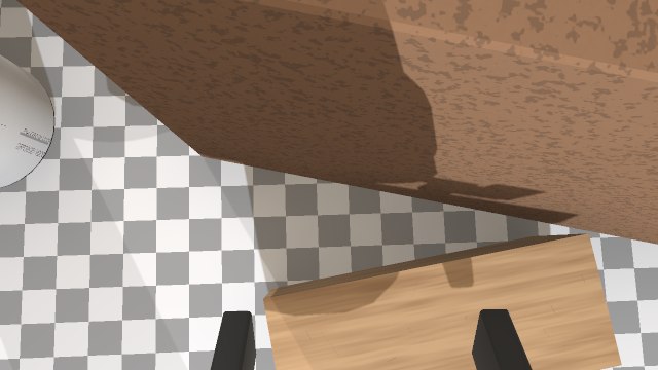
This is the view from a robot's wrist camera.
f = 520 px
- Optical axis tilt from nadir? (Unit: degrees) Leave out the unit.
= 7
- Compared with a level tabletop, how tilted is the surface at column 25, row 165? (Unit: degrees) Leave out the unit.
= 90
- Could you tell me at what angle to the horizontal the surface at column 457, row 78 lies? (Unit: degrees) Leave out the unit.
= 90
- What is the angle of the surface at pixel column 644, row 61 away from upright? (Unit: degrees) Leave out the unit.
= 90
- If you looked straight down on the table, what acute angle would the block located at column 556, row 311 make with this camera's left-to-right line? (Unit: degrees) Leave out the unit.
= 11
